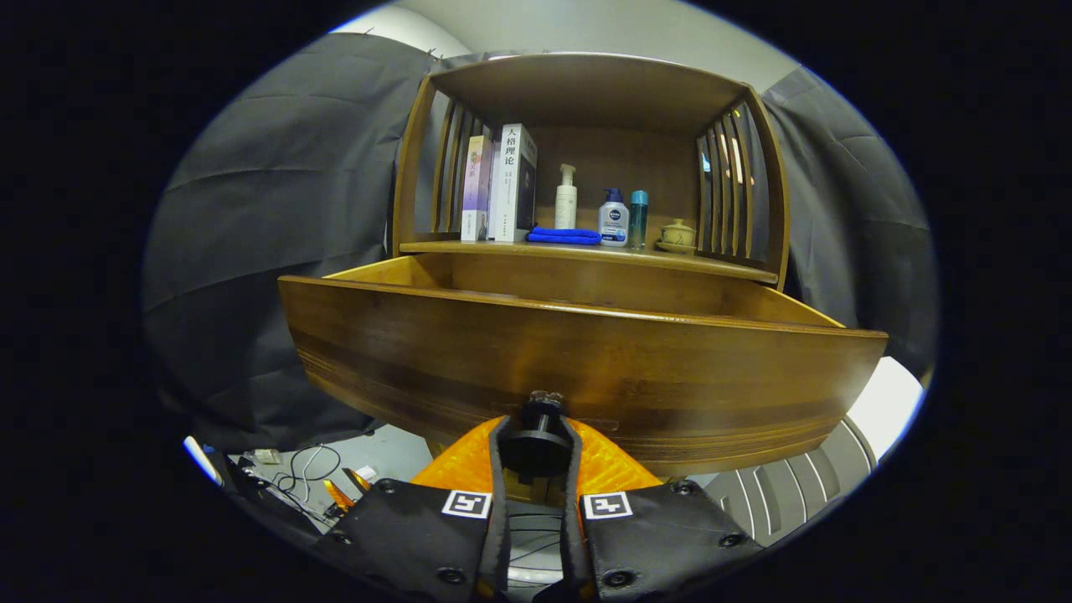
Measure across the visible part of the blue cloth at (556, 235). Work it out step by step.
Real size ≈ 13.7 cm
Edges: (528, 234), (600, 237)
Size in the image = √((600 - 528)² + (237 - 234)²) = 72 px
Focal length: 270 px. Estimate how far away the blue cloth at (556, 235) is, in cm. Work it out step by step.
Distance from the camera = focal length · real size / size in the image = 270 · 13.7 / 72 = 51.4 cm
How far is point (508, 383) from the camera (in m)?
0.155
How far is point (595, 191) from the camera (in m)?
0.612
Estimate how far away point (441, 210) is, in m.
0.501
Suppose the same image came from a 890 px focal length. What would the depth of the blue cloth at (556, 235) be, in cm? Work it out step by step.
Distance from the camera = focal length · real size / size in the image = 890 · 13.7 / 72 = 169.3 cm
